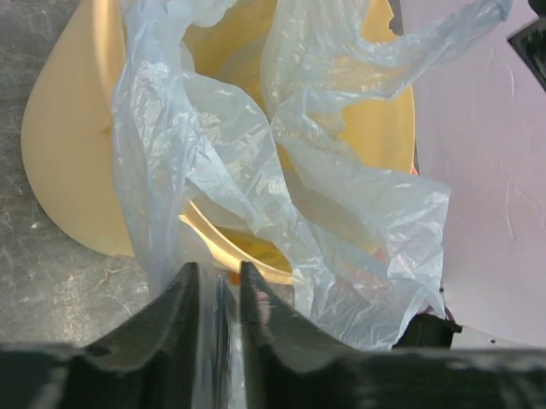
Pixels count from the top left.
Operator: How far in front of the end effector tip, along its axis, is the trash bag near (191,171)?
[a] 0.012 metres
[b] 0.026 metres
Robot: b
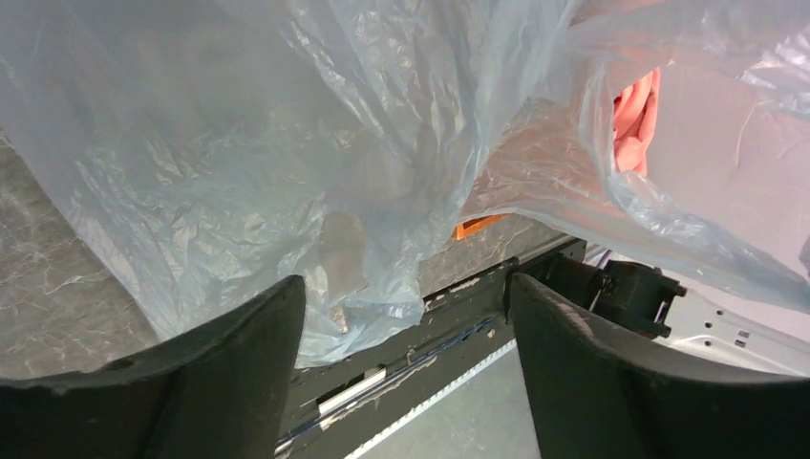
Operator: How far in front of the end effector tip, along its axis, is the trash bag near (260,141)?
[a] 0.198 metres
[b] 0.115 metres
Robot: b
